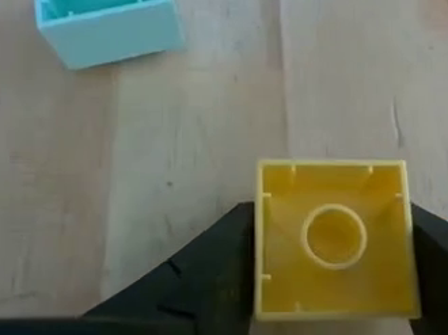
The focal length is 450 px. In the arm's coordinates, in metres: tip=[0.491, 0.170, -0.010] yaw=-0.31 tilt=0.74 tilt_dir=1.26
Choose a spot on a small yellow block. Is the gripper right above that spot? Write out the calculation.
Small yellow block: at (336, 236)
Going straight down, the gripper lands at: (332, 229)
Offset right in the image ≈ 0.000 m
Offset up in the image ≈ -0.005 m
Image right, in the arm's axes = (cos(yaw), sin(yaw)) = (cos(-0.31), sin(-0.31)) = (0.952, -0.305)
Image up, in the arm's axes = (-sin(yaw), cos(yaw)) = (0.305, 0.952)
Move = offset right × image right + offset up × image up = 0.000 × (0.952, -0.305) + (-0.005) × (0.305, 0.952) = (-0.002, -0.005) m
New position = tip + move = (0.491, 0.170) + (-0.002, -0.005) = (0.489, 0.165) m
Length of the move = √((-0.002)² + (-0.005)²) = 0.005 m
Lined up (within 0.02 m)? 0.005 < 0.02, so yes
